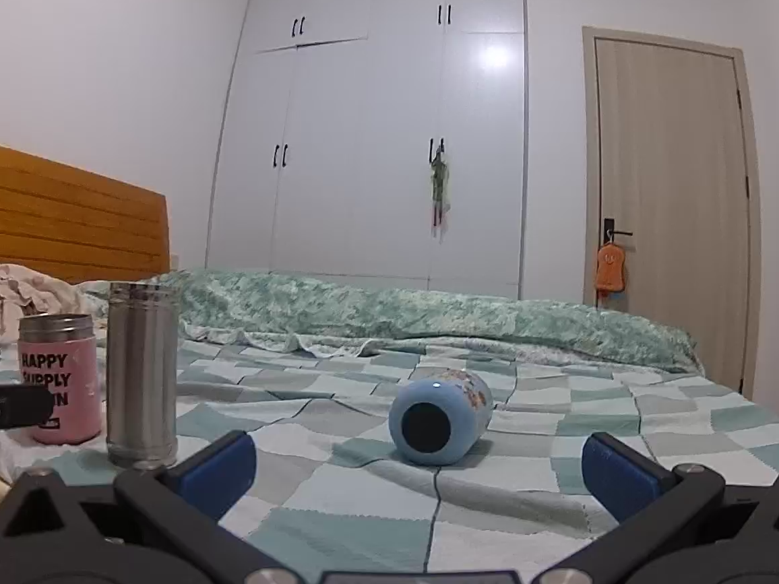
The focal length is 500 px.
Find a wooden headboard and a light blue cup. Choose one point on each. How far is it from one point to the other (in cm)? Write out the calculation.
Wooden headboard: at (47, 233), depth ≈ 146.9 cm
Light blue cup: at (440, 415), depth ≈ 43.3 cm
Offset in the image plane ≈ 147.7 cm
Depth offset = 146.9 − 43.3 = 103.6 cm
Total distance = √(offset in the image plane² + depth offset²) = √(147.7² + 103.6²) = 180.4 cm
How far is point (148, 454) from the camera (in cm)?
35.0
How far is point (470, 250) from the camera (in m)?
2.41
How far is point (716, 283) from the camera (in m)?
2.17
